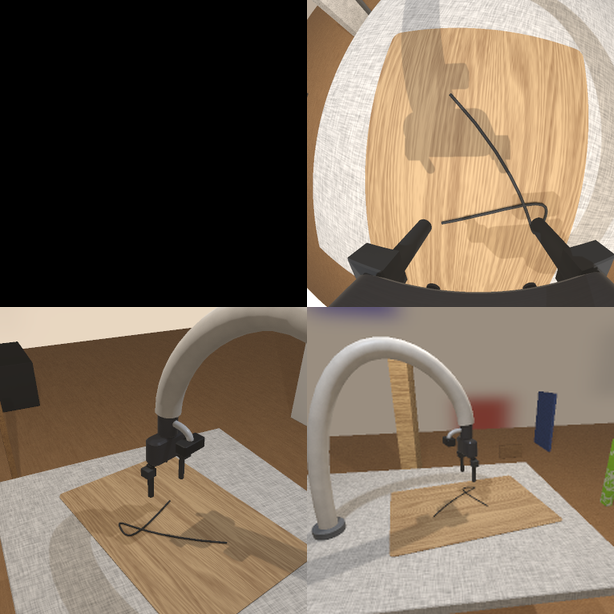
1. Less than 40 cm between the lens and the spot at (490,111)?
yes
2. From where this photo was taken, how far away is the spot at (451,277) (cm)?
about 23.1 cm
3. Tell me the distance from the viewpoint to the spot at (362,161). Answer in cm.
about 25.1 cm
